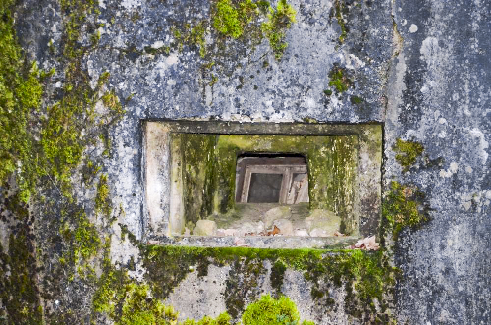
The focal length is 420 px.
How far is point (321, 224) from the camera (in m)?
2.883
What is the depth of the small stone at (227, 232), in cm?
293.4
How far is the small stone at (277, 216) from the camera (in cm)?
330.9
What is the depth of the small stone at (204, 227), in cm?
290.0
